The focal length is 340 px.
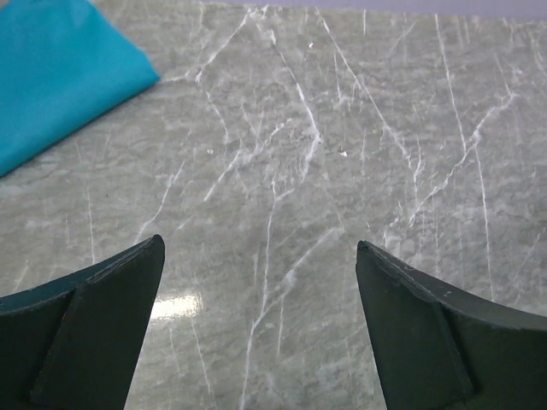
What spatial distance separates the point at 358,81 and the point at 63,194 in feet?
1.40

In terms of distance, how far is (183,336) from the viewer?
32.5 cm

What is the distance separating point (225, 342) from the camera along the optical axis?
1.084ft

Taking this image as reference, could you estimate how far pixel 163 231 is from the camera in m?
0.36

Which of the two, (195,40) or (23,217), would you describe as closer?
(23,217)

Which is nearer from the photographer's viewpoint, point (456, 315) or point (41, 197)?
point (456, 315)

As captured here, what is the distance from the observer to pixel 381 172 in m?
0.45

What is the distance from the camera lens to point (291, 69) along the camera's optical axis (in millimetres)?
493

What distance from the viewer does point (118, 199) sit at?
1.200 ft

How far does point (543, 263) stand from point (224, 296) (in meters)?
0.42

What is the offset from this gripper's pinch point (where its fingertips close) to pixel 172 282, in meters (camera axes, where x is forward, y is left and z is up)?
(0.194, 0.097, -0.060)

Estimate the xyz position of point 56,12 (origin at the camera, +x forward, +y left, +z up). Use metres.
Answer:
(0.410, 0.267, 0.242)

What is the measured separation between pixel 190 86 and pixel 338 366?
38.5 cm

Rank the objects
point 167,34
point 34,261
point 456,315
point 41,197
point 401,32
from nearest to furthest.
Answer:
point 456,315, point 34,261, point 41,197, point 167,34, point 401,32

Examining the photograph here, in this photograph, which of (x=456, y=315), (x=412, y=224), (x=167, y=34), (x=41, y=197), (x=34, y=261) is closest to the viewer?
(x=456, y=315)

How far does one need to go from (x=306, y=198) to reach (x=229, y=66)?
224 mm

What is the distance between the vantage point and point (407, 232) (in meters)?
0.42

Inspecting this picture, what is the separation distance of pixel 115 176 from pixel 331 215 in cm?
25.5

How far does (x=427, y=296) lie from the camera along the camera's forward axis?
0.277 ft

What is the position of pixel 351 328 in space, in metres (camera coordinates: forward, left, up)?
(0.360, -0.086, -0.131)

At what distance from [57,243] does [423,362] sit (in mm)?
360

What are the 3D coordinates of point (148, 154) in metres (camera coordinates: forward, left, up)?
(0.394, 0.147, 0.063)

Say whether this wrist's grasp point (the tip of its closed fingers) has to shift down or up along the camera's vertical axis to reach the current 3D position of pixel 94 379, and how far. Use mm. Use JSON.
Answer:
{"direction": "down", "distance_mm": 31}

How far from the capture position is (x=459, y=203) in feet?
1.49

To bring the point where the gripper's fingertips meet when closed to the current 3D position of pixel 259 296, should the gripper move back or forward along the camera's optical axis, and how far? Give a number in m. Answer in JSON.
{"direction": "forward", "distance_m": 0.205}

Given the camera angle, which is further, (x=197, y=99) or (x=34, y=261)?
(x=197, y=99)

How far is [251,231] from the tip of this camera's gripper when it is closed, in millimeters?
233
